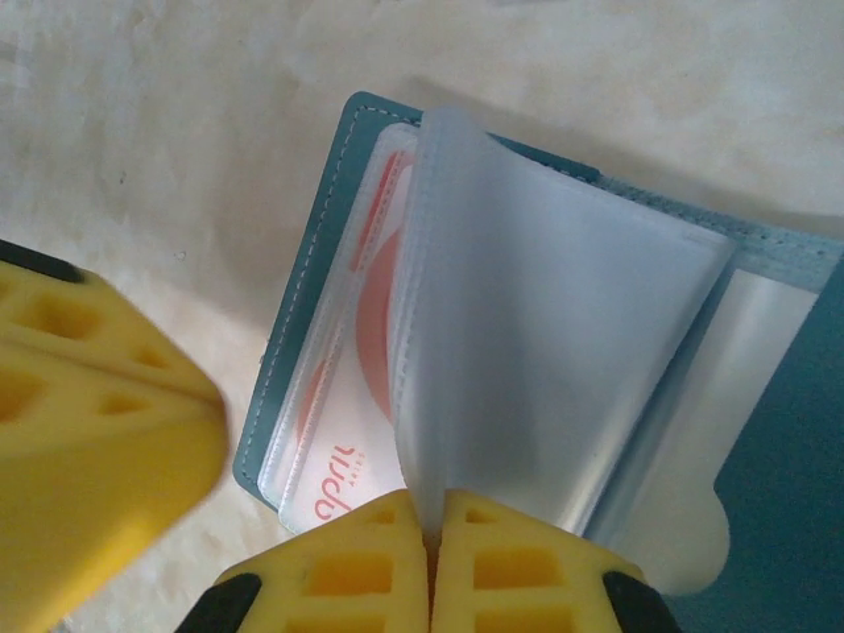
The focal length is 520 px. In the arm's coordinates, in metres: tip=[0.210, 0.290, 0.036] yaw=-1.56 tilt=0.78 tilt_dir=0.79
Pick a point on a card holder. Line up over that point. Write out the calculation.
Card holder: at (798, 501)
Where the gripper would land: (494, 488)
Error right in the image ≈ 0.055 m
Error up in the image ≈ 0.005 m, ignoring height (the point only appears below the landing spot because of the viewpoint)
Image right, in the arm's axes = (cos(yaw), sin(yaw)) = (cos(-1.56), sin(-1.56)) = (0.011, -1.000)
Image up, in the arm's axes = (-sin(yaw), cos(yaw)) = (1.000, 0.011)
Move = error right * image right + error up * image up = 0.055 * (0.011, -1.000) + 0.005 * (1.000, 0.011) = (0.006, -0.055) m
New position = tip + move = (0.210, 0.290) + (0.006, -0.055) = (0.216, 0.235) m
Distance to move = sqrt(0.006^2 + (-0.055)^2) = 0.055 m
Already lined up (within 0.02 m)? 0.055 >= 0.02, so no
